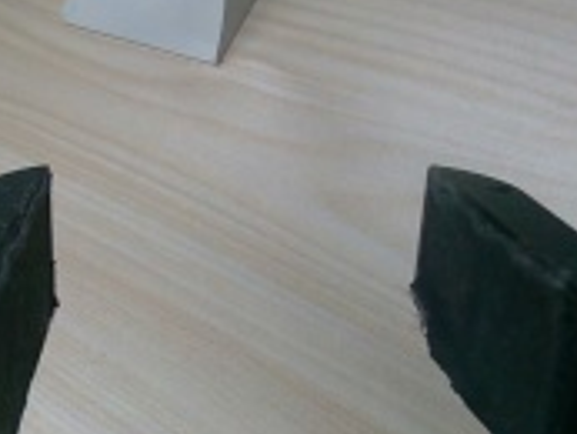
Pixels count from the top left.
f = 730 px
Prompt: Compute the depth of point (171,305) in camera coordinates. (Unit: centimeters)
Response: 23.5cm

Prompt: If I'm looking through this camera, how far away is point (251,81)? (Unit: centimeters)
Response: 26.2cm

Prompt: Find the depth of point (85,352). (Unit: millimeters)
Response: 235mm

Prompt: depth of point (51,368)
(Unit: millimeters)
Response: 235mm

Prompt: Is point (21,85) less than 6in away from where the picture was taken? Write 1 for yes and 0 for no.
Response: 0

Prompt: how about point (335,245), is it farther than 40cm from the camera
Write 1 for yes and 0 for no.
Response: 0

